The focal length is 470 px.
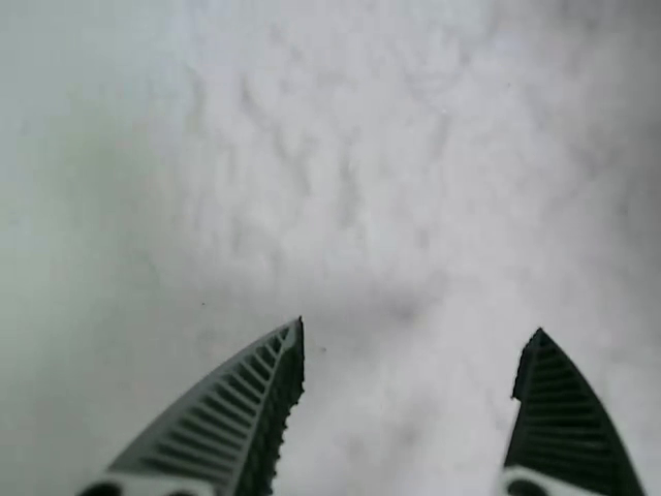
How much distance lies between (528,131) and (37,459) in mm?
193

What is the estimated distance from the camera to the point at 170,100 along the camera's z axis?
0.163 metres

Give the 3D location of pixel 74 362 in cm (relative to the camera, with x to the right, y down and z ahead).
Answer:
(-8.4, 4.1, 16.1)

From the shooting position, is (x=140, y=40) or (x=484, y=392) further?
(x=140, y=40)

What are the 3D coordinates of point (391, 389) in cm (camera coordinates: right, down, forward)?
(2.2, 4.5, 14.4)

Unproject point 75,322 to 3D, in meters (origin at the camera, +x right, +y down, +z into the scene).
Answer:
(-0.084, 0.028, 0.163)

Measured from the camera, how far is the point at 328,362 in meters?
0.147

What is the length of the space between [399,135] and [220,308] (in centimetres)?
8.0

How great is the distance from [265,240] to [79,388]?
0.082 meters

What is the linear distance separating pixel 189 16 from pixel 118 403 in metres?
0.134

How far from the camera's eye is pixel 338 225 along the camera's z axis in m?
0.150

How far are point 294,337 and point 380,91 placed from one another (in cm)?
8.4

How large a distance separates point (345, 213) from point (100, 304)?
8.9 centimetres

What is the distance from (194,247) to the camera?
0.518 feet

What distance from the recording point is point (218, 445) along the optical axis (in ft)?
0.281

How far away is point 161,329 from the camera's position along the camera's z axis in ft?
0.516

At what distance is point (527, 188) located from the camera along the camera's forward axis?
5.56 inches

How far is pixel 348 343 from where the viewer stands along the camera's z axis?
0.147m

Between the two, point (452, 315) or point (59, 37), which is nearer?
point (452, 315)

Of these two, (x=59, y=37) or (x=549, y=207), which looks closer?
(x=549, y=207)

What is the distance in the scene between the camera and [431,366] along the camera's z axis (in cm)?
14.2
